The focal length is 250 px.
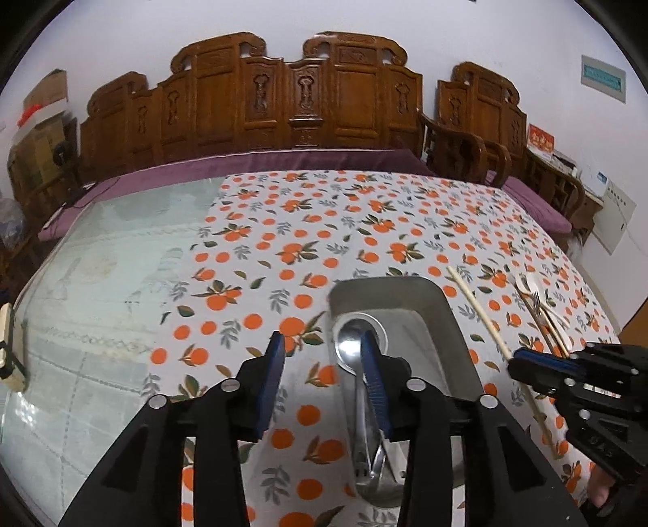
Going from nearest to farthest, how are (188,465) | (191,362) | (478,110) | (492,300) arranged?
(188,465)
(191,362)
(492,300)
(478,110)

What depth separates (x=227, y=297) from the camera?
0.957ft

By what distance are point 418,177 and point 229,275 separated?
1.768 ft

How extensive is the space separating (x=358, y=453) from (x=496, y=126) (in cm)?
166.8

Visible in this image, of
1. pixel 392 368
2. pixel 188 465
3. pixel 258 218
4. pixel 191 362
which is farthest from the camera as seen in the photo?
pixel 258 218

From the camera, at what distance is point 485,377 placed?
0.723 feet

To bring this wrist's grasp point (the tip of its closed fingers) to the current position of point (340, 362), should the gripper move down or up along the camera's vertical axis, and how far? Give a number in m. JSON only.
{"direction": "down", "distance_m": 0.048}

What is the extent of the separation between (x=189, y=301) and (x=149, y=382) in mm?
117

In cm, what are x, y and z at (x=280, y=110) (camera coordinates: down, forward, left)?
(-78.8, 99.1, 20.4)

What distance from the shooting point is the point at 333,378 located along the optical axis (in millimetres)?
227

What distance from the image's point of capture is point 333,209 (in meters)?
0.446

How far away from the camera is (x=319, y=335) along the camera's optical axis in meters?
0.261

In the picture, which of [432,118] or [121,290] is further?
[432,118]

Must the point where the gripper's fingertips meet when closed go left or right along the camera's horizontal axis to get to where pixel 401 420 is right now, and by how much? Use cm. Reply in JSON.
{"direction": "right", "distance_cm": 2.6}

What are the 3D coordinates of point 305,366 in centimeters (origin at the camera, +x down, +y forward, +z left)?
(8.9, 23.5, 1.8)

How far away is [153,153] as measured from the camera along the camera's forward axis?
100.3 centimetres

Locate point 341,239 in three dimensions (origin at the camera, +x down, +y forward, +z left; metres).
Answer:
(-0.056, 0.382, -0.028)

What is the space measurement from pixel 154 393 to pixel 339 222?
0.367 m

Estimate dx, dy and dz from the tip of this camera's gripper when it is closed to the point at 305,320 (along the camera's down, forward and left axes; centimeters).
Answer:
(1.5, 14.4, 2.0)

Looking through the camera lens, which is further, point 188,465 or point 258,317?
point 258,317

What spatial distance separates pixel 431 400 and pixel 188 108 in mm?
1427

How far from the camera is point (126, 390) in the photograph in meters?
0.193

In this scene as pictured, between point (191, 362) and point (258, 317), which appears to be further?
point (258, 317)

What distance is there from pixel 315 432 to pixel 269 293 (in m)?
0.172

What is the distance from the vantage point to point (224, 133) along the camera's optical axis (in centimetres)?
101.3

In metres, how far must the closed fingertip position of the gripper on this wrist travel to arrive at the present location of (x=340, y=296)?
0.118

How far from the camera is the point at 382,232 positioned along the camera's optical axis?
1.317ft
